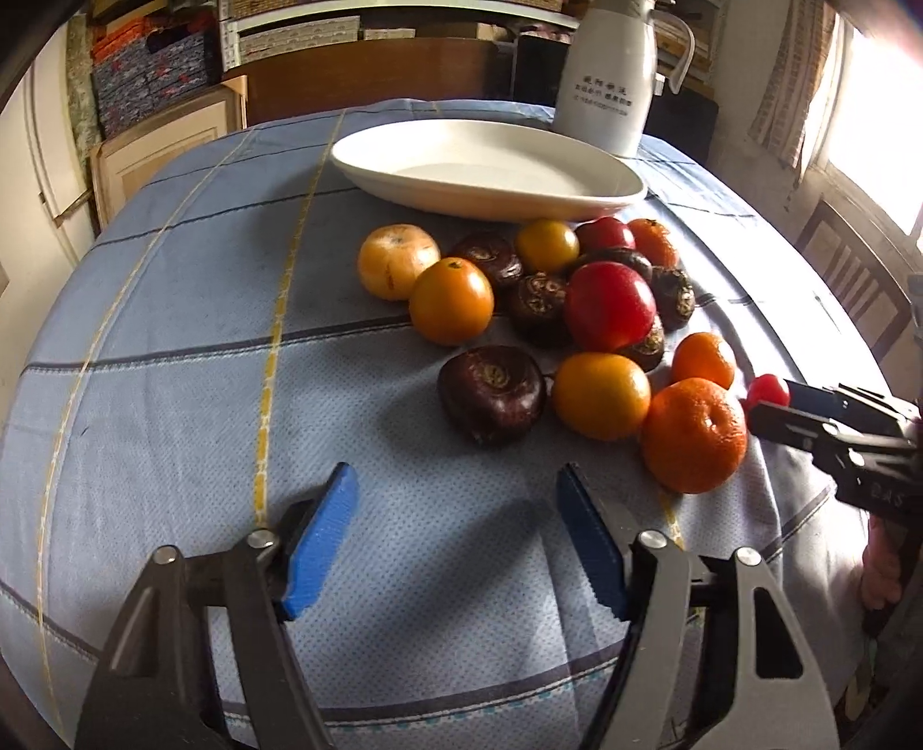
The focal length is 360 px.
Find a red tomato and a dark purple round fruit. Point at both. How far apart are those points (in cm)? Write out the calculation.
Red tomato: at (610, 308), depth ~ 12.6 cm
Dark purple round fruit: at (491, 389), depth ~ 12.8 cm
Difference across the image ~ 5.6 cm
Depth difference = 12.8 - 12.6 = 0.2 cm
Total distance = sqrt(difference across the image**2 + depth difference**2) = sqrt(5.6**2 + 0.2**2) = 5.6 cm
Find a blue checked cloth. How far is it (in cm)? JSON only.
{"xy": [456, 626], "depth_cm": 9.4}
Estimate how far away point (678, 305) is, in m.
0.173
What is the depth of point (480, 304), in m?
0.146
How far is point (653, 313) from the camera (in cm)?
13.1
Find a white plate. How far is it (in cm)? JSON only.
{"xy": [456, 168], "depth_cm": 28.5}
